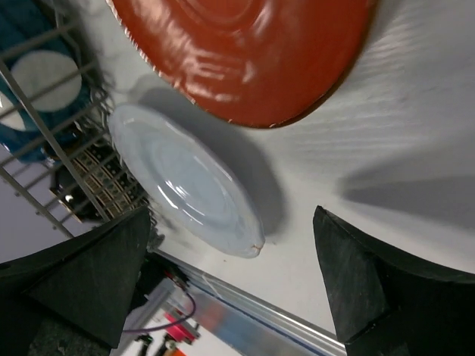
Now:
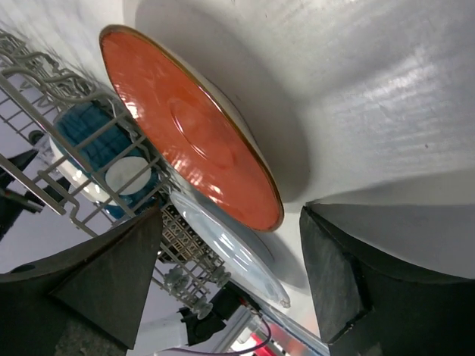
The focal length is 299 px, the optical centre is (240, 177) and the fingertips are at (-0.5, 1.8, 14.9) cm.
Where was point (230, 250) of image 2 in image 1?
[179, 197]
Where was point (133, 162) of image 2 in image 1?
[56, 61]
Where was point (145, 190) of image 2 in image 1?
[70, 110]
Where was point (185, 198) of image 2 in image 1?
[141, 111]
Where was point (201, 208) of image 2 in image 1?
[166, 119]
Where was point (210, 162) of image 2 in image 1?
[208, 25]
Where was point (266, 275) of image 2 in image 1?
[240, 212]
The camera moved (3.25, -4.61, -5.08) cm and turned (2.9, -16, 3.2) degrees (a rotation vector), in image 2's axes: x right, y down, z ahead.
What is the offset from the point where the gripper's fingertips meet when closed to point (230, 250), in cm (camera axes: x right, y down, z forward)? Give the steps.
In image 1: (179, 197)
Lens distortion: small
Without the rotation = (179, 197) rotated by (-2.9, 16, -3.2) degrees = (265, 213)
Parallax in y = 213 − 250 = -37 px
Pixels from centre = 213 − 177 = 36 px
Depth = (focal length × move down − pixels from centre × move ahead) ÷ parallax = (299 × (-4.61) − 36 × (-5.08)) ÷ (-37) = (-1378.39 − (-182.88)) ÷ (-37) = -1195.51 ÷ (-37) = 32.3 cm
Right of the camera = (x − centre x) × depth ÷ focal length = (230 − 240) × 32.3 ÷ 299 = -1.1 cm
Down from the camera = (y − centre y) × depth ÷ focal length = (250 − 177) × 32.3 ÷ 299 = 7.9 cm
Offset = (right, down, depth) − fingertips = (-1.1, 7.9, 32.3) − (-0.5, 1.8, 14.9) = (-0.6, 6.1, 17.4) cm
If I closed now, would that point be between the fingertips? no
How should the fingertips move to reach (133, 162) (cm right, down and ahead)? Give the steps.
In image 1: (56, 61)
Lens distortion: small
Without the rotation = (56, 61) rotated by (-2.9, 16, -3.2) degrees = (154, 97)
Parallax in y = 97 − 162 = -65 px
Pixels from centre = 97 − 177 = -80 px
Depth = (focal length × move down − pixels from centre × move ahead) ÷ parallax = (299 × (-4.61) − (-80) × (-5.08)) ÷ (-65) = (-1378.39 − 406.4) ÷ (-65) = -1784.79 ÷ (-65) = 27.5 cm
Right of the camera = (x − centre x) × depth ÷ focal length = (133 − 240) × 27.5 ÷ 299 = -9.8 cm
Down from the camera = (y − centre y) × depth ÷ focal length = (162 − 177) × 27.5 ÷ 299 = -1.4 cm
Offset = (right, down, depth) − fingertips = (-9.8, -1.4, 27.5) − (-0.5, 1.8, 14.9) = (-9.3, -3.2, 12.6) cm
If I closed now, would that point be between the fingertips? no
